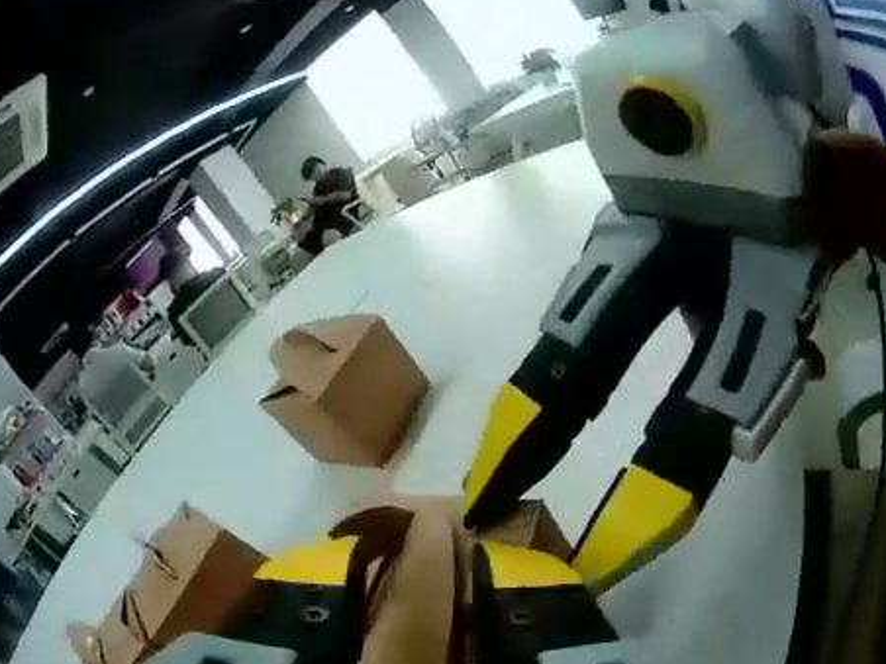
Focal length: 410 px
**Question:** Compute the depth of the paper box at pixel (349,388) in camera coordinates. (in inches)
**Answer:** ~12.2 in

**Question:** Would the paper box at pixel (349,388) make it through a 2.3 in-wide passage? Write 1 for yes and 0 for no.
**Answer:** 0

